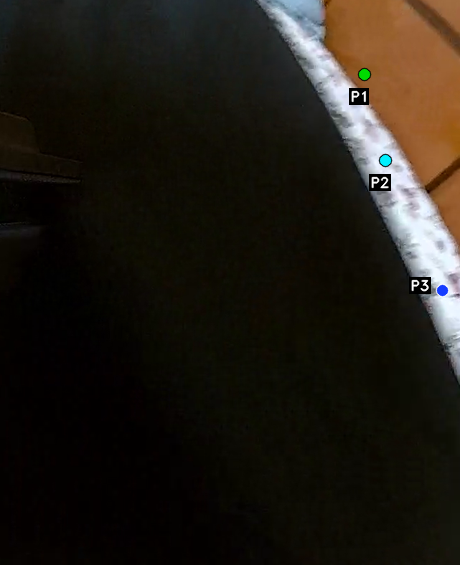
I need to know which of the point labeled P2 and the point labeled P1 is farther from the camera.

point labeled P1

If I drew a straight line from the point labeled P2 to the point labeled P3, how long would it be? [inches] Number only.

6.3

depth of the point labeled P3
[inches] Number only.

13.5

